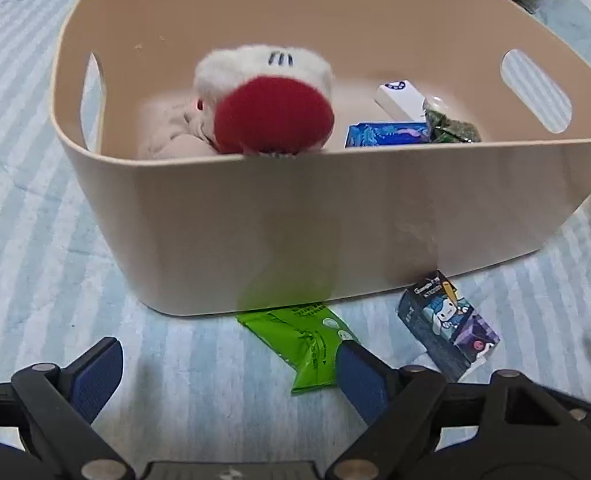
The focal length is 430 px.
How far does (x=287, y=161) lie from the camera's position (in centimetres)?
11.7

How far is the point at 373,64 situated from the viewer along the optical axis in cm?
33.0

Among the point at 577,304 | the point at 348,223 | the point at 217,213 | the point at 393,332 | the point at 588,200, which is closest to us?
the point at 217,213

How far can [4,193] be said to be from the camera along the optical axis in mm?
220

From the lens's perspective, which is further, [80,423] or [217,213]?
[217,213]

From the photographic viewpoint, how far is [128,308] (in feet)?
0.65

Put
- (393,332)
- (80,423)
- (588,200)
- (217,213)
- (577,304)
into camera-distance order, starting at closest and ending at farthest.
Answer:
1. (80,423)
2. (217,213)
3. (393,332)
4. (577,304)
5. (588,200)

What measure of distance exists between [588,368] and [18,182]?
1.255ft

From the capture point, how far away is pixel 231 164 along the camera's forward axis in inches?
4.49

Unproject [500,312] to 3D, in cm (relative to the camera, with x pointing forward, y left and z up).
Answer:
(23.4, -12.4, -4.2)

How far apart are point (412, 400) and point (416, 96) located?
301mm

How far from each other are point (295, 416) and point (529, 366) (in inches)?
5.59

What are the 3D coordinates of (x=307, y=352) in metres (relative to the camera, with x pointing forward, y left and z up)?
(0.188, -0.006, -0.050)

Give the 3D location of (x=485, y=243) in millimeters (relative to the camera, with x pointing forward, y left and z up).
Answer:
(208, -100, -2)

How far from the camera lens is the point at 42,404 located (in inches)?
2.79

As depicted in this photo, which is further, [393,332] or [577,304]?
[577,304]

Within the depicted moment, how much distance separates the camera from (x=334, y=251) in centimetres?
16.9

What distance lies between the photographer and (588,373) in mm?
219

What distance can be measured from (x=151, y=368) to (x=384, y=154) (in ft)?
0.45

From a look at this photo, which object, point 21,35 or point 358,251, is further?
point 21,35

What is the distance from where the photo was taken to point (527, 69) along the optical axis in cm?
44.6

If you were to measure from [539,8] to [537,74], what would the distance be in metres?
0.27

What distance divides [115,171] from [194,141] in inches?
3.58
